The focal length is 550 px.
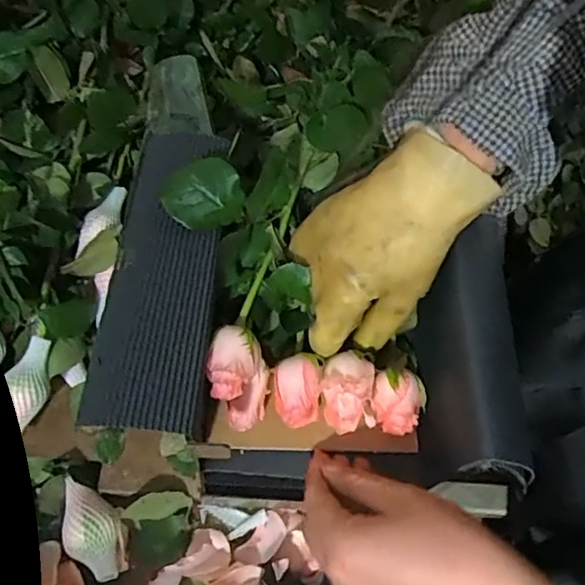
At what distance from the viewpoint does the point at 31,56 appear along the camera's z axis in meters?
0.53

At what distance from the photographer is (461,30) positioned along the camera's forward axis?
33.9cm

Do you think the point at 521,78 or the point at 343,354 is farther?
the point at 343,354

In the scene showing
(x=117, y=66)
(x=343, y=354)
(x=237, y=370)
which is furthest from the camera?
(x=117, y=66)

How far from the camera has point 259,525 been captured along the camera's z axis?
0.42 meters

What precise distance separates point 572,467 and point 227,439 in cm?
21.4

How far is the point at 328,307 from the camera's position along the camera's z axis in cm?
33.8

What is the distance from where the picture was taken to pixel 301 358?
0.36m

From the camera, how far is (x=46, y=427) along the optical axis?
0.44m

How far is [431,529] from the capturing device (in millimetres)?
273

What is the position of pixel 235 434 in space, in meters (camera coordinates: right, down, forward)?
(-0.038, 0.093, 0.362)

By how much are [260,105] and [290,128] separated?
3.4 cm

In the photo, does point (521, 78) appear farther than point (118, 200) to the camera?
No

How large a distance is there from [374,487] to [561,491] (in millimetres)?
128

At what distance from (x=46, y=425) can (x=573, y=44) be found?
45.0cm

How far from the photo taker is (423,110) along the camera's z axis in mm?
321

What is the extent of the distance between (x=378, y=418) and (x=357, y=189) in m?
0.14

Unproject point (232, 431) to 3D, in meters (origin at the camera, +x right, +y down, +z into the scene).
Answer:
(-0.040, 0.092, 0.363)

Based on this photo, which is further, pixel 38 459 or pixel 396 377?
pixel 38 459

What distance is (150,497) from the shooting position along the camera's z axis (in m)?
0.41

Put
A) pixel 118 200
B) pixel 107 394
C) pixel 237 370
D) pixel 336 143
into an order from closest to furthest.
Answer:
1. pixel 107 394
2. pixel 237 370
3. pixel 336 143
4. pixel 118 200

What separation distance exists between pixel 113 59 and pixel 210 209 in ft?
1.10

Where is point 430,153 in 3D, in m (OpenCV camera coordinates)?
(0.080, -0.080, 0.318)
